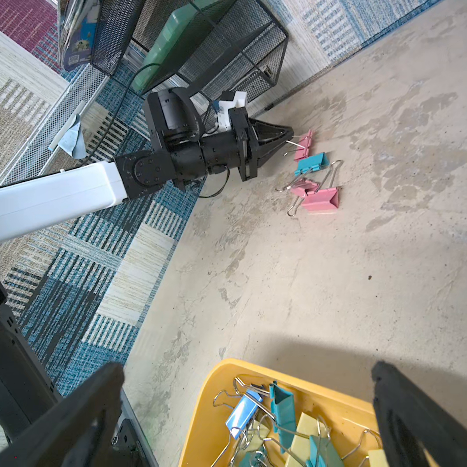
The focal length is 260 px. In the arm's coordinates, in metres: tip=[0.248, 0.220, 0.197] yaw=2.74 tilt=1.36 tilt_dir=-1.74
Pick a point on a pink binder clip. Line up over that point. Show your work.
Pink binder clip: at (322, 200)
Spot straight below the gripper: (439, 449)
Error right in the image ≈ -0.017 m
Error up in the image ≈ 0.253 m
Image right, in the arm's axes = (cos(yaw), sin(yaw)) = (cos(2.74), sin(2.74)) = (-0.920, 0.391)
Image up, in the arm's axes = (-sin(yaw), cos(yaw)) = (-0.391, -0.920)
Move = error right × image right + error up × image up = -0.017 × (-0.920, 0.391) + 0.253 × (-0.391, -0.920) = (-0.083, -0.239) m
Goal = tip + move = (0.248, 0.220) + (-0.083, -0.239) = (0.165, -0.019) m
Distance to move = √((-0.083)² + (-0.239)²) = 0.253 m
Lined up already (within 0.02 m)? 0.253 ≥ 0.02, so no
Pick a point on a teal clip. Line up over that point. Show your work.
Teal clip: at (283, 401)
Spot straight below the gripper: (439, 449)
Error right in the image ≈ -0.101 m
Error up in the image ≈ 0.039 m
Image right, in the arm's axes = (cos(yaw), sin(yaw)) = (cos(2.74), sin(2.74)) = (-0.920, 0.391)
Image up, in the arm's axes = (-sin(yaw), cos(yaw)) = (-0.391, -0.920)
Move = error right × image right + error up × image up = -0.101 × (-0.920, 0.391) + 0.039 × (-0.391, -0.920) = (0.078, -0.075) m
Goal = tip + move = (0.248, 0.220) + (0.078, -0.075) = (0.326, 0.145) m
Distance to move = √(0.078² + (-0.075)²) = 0.108 m
Lined up already (within 0.02 m)? 0.108 ≥ 0.02, so no
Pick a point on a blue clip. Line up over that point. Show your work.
Blue clip: at (244, 411)
Spot straight below the gripper: (439, 449)
Error right in the image ≈ -0.168 m
Error up in the image ≈ 0.044 m
Image right, in the arm's axes = (cos(yaw), sin(yaw)) = (cos(2.74), sin(2.74)) = (-0.920, 0.391)
Image up, in the arm's axes = (-sin(yaw), cos(yaw)) = (-0.391, -0.920)
Move = error right × image right + error up × image up = -0.168 × (-0.920, 0.391) + 0.044 × (-0.391, -0.920) = (0.137, -0.106) m
Goal = tip + move = (0.248, 0.220) + (0.137, -0.106) = (0.385, 0.114) m
Distance to move = √(0.137² + (-0.106)²) = 0.173 m
Lined up already (within 0.02 m)? 0.173 ≥ 0.02, so no
